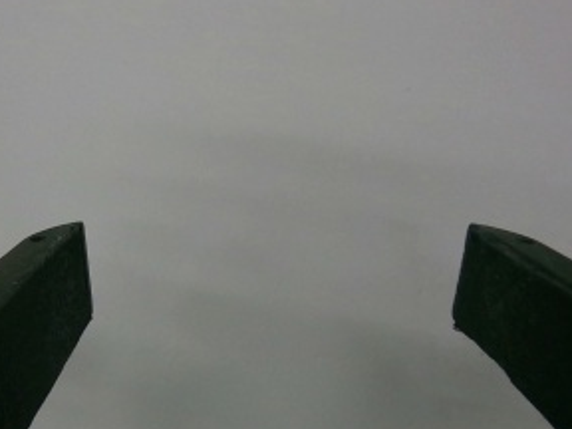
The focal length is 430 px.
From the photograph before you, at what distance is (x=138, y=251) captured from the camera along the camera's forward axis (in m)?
0.132

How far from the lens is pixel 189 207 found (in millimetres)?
143

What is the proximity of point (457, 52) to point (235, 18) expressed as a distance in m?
0.103

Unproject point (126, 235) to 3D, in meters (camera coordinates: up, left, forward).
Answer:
(-0.007, 0.052, 0.135)

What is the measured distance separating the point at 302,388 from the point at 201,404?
0.027 metres

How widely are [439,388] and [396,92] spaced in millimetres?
116

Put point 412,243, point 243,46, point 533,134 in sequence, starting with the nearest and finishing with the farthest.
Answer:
point 412,243 < point 533,134 < point 243,46

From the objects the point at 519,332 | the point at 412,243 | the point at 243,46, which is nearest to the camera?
the point at 519,332

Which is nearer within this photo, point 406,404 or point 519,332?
point 519,332

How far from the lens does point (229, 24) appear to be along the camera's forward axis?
20.4 cm

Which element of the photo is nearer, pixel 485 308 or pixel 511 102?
pixel 485 308

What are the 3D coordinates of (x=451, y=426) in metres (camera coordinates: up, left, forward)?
(-0.052, -0.041, 0.112)

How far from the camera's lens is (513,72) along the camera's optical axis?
0.195 metres

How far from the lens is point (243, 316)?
0.404 ft

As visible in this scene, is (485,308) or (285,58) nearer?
(485,308)

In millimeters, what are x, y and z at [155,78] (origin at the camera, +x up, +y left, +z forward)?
(58, 56, 179)

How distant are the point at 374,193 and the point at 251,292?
5.6 centimetres

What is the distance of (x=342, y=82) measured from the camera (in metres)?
0.185

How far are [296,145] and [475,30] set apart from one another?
11.4 cm

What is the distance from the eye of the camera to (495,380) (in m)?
0.119

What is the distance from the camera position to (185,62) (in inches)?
7.33

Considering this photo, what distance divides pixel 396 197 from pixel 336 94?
0.179ft

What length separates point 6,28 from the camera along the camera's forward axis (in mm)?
193
